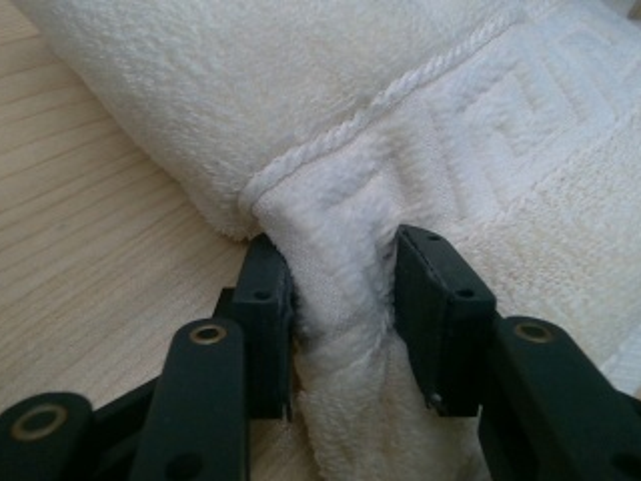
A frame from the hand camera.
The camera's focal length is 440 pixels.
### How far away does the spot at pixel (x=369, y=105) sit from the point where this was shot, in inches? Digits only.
4.0

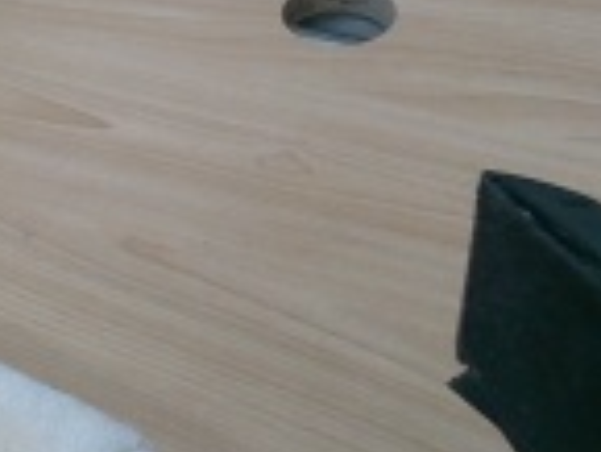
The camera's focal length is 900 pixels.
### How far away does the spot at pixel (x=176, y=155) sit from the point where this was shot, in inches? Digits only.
13.6

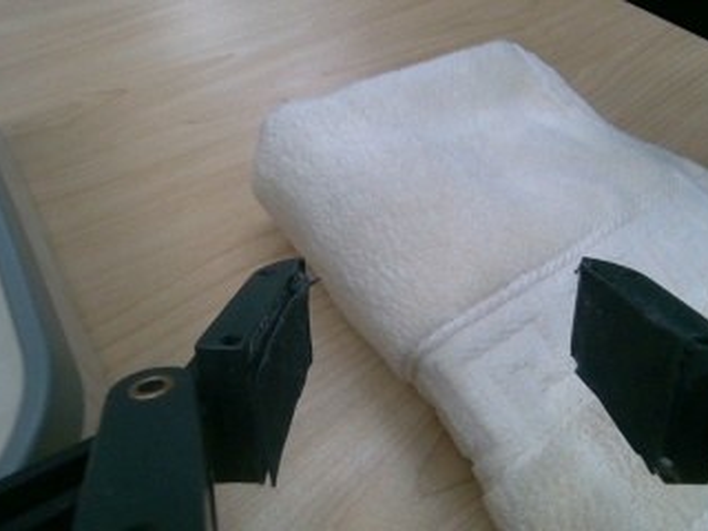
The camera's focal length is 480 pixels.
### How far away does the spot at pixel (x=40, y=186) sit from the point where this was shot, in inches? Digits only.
9.9

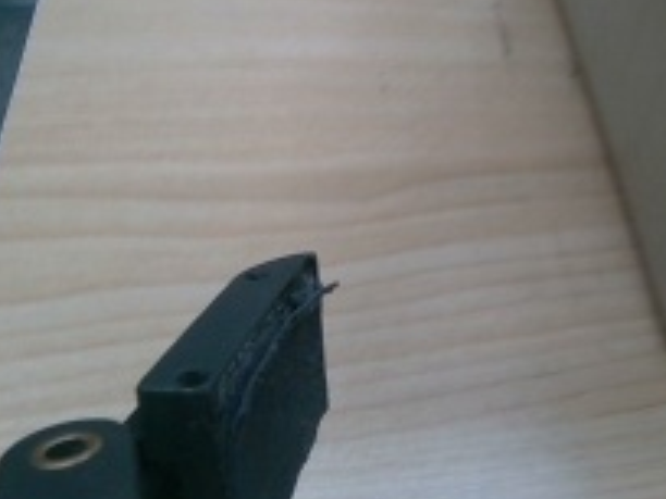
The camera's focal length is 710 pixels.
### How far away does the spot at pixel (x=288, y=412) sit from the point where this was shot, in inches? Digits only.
3.4

